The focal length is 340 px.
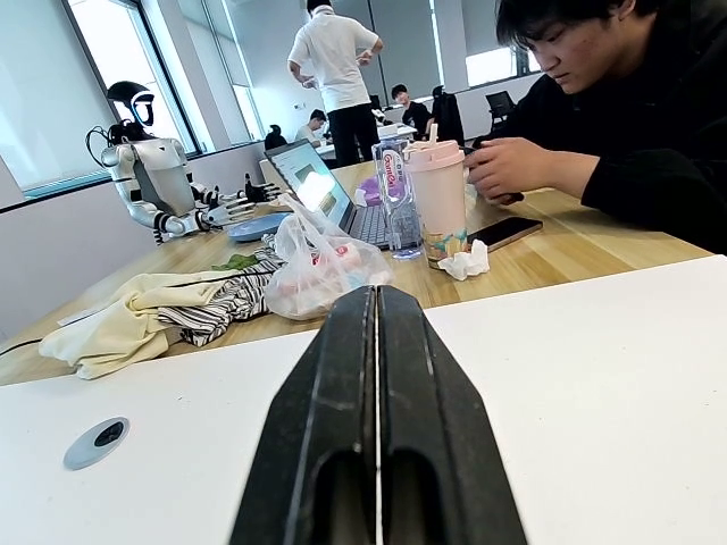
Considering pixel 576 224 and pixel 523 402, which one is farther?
pixel 576 224

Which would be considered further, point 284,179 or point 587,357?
point 284,179

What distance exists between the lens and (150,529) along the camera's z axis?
25.5cm

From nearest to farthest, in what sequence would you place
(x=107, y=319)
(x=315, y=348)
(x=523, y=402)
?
(x=315, y=348)
(x=523, y=402)
(x=107, y=319)

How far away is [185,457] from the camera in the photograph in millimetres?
311

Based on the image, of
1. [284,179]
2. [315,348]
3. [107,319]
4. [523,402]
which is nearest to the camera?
[315,348]

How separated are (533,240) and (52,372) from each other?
773mm

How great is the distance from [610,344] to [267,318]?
455 millimetres

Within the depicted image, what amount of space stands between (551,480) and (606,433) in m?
0.059

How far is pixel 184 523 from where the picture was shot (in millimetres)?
254

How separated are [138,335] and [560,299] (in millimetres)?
552

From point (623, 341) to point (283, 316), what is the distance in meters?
0.421

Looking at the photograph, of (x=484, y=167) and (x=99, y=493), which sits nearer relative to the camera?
(x=99, y=493)

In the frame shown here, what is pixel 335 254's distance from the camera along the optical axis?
0.524 meters

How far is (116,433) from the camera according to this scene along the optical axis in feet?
1.179

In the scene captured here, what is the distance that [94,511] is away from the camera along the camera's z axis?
0.278m

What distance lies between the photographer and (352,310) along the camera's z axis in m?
0.080

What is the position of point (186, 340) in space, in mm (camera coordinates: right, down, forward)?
(-280, 84, 525)

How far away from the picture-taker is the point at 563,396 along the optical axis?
28.4 cm

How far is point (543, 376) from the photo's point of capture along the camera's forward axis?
30.7 centimetres

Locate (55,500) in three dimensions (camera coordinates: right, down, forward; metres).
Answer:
(-0.275, 0.188, 0.295)

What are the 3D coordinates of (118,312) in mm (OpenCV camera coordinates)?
(-345, 39, 473)

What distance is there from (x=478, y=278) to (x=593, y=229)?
0.218m
